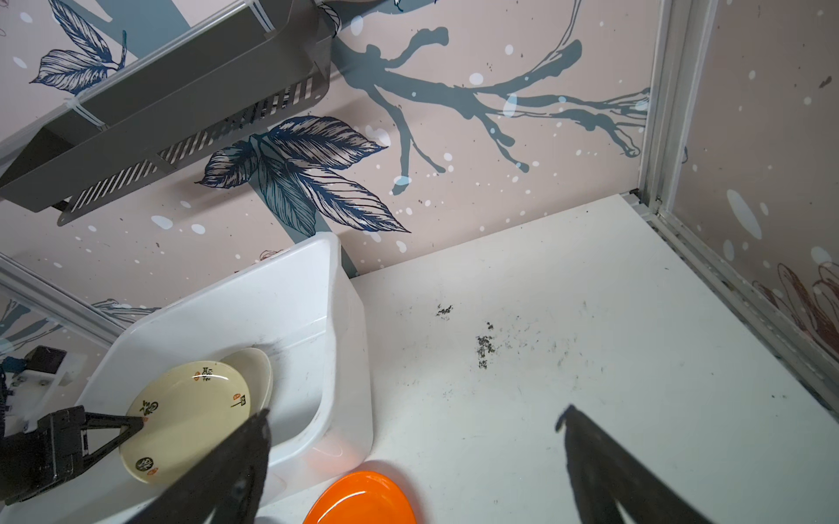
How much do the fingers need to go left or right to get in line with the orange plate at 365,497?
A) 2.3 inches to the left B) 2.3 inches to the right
A
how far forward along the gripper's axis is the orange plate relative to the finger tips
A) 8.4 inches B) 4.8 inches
B
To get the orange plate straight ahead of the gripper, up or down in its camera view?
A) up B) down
B
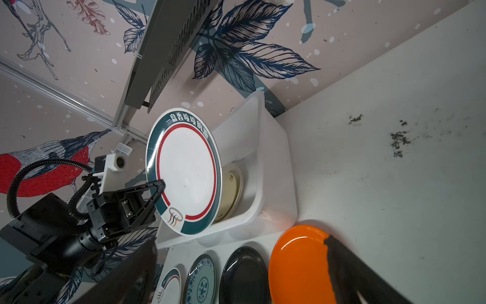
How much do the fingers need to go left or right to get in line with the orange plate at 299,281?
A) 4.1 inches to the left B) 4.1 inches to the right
B
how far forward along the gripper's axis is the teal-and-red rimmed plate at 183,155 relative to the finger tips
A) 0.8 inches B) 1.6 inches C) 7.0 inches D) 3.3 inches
C
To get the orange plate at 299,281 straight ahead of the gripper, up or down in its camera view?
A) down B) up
A
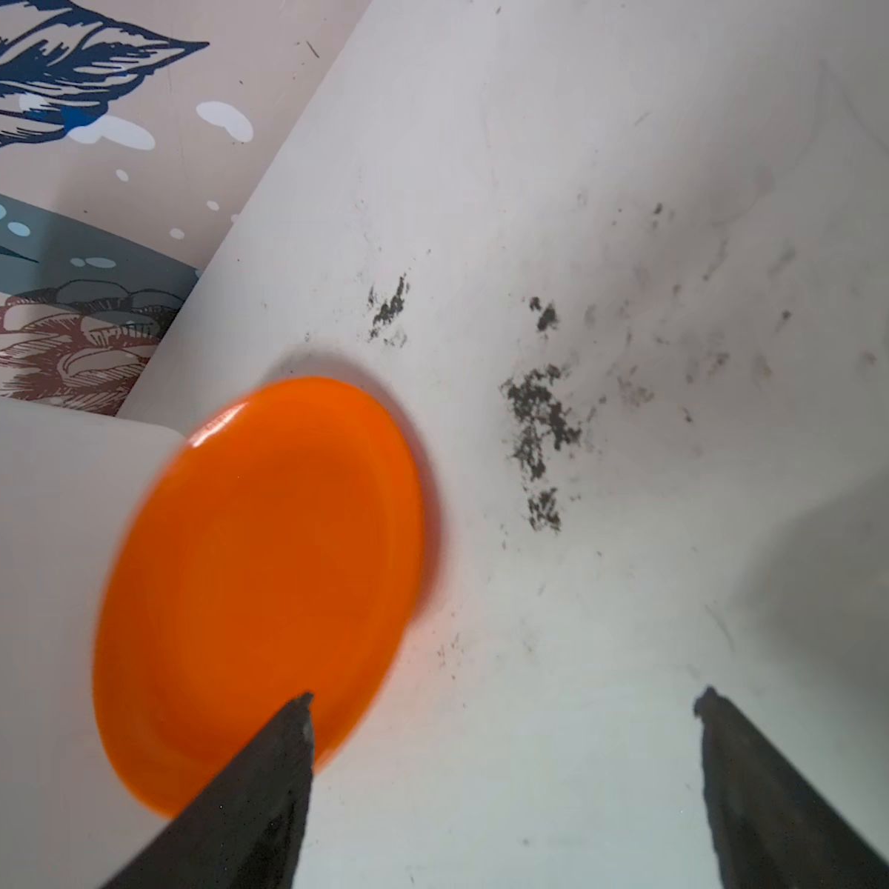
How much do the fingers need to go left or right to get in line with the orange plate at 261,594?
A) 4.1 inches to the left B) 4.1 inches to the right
A
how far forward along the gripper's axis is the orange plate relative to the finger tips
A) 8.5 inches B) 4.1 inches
B
